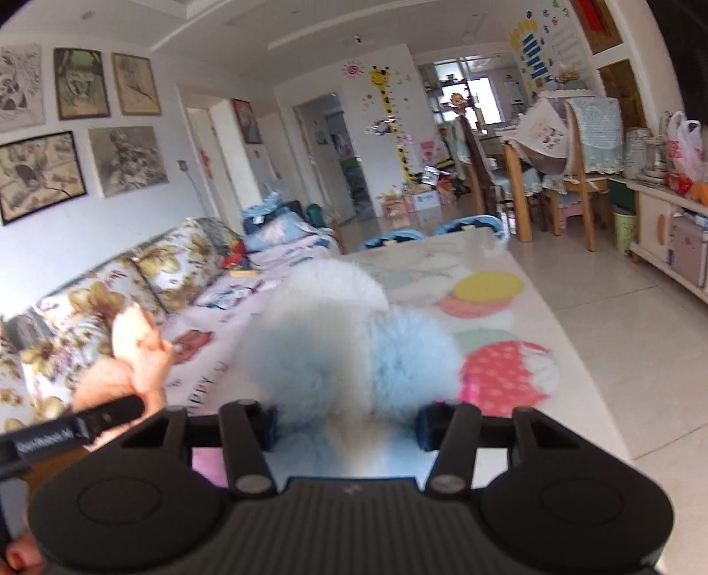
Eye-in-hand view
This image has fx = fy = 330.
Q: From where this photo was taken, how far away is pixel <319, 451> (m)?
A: 0.10 m
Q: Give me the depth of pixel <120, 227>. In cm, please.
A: 131 cm
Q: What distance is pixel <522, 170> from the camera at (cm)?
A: 170 cm
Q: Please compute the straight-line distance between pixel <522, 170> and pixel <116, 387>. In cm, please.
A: 214 cm
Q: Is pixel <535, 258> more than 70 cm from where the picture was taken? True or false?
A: true
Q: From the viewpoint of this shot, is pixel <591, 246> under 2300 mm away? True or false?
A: true
